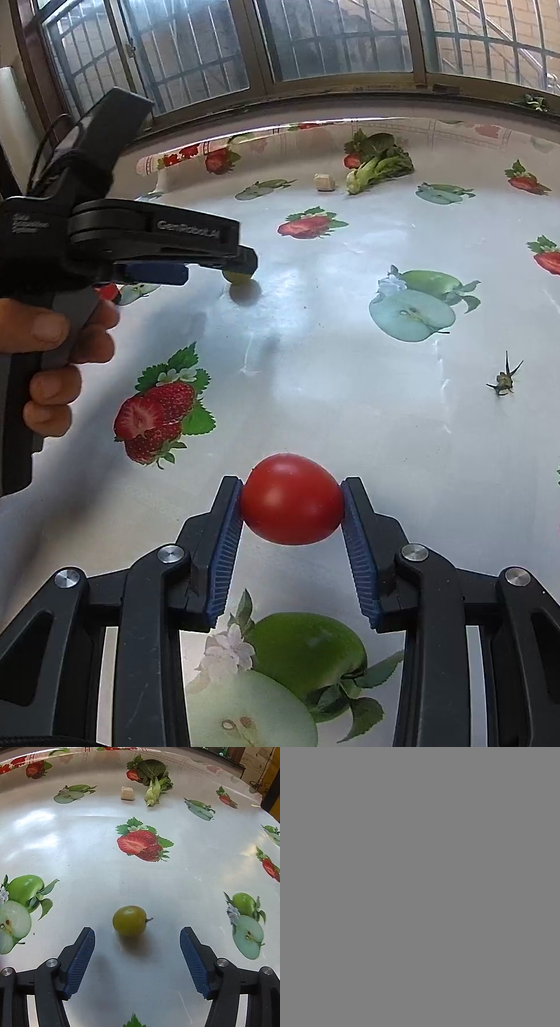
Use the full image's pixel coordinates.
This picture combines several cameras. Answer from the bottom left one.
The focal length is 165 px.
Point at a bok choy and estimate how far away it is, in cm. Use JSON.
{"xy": [154, 780], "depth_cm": 29.0}
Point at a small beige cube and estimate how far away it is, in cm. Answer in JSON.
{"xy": [128, 793], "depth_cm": 26.2}
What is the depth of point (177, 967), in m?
0.129
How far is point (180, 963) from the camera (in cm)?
13.2
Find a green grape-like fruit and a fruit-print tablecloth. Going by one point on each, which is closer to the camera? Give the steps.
Green grape-like fruit: pixel (129, 921), depth ≈ 12.4 cm
Fruit-print tablecloth: pixel (92, 871), depth ≈ 17.2 cm
Comparison: 12.4 < 17.2
Answer: green grape-like fruit
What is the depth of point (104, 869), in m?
0.176
